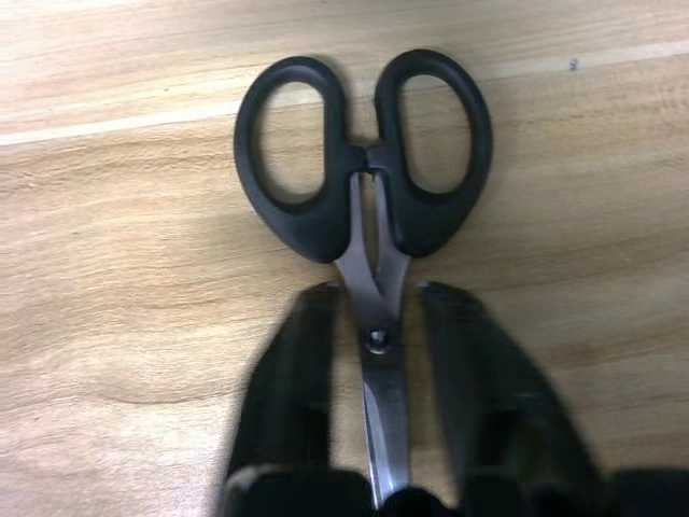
1. Of the two, pixel (532, 451) and the small black-handled scissors at (366, 162), which one is farther back?
small black-handled scissors at (366, 162)
2. What's the distance from my viewpoint to pixel (285, 281)? I need it in centimetres.
11.2
3. how far between pixel (604, 387) and the small black-handled scissors at (366, 162)
I need it in centimetres.
8.4
4. How far does pixel (409, 81) lie from the point of view of this shot? I need it in centimetres.
11.7
5. How far off is pixel (532, 451) from pixel (504, 180)? I need it in centimetres.
7.1
